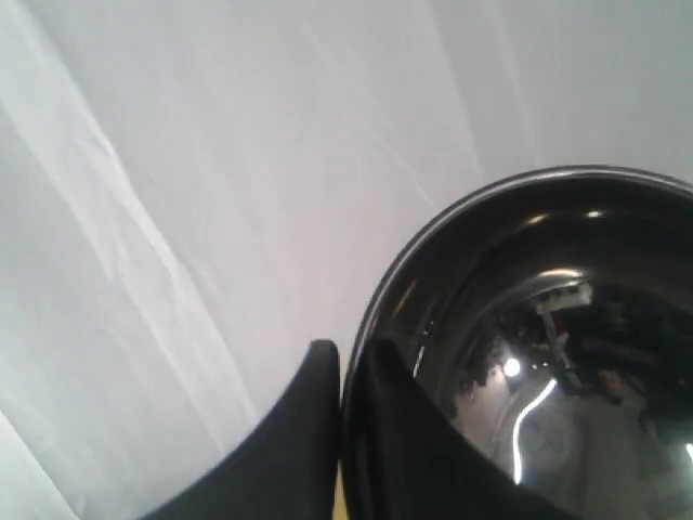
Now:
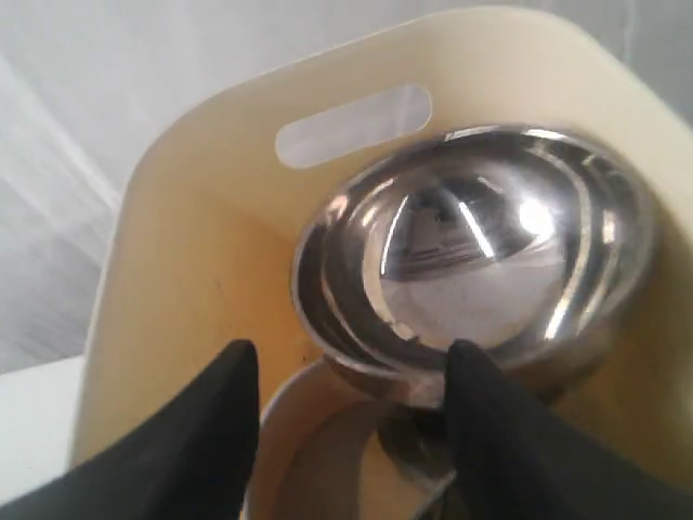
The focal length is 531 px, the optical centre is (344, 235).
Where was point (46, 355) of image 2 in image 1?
out of view
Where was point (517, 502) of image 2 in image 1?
on the gripper
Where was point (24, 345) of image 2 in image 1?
out of view
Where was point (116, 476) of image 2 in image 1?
on the gripper
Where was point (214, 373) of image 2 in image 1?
on the gripper
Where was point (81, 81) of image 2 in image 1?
[266, 364]
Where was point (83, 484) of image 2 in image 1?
on the gripper
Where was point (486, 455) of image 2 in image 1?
on the gripper
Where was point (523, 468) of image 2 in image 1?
on the gripper
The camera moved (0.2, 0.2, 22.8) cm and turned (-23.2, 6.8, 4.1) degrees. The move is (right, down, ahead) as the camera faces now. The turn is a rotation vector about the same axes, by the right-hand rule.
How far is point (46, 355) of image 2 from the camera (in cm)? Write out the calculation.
Same point in image 1: out of view, so can't triangulate
Estimated depth ~ 46.0 cm
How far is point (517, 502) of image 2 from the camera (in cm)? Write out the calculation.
Same point in image 1: it moves with the camera, so can't triangulate
Estimated depth ~ 7.5 cm
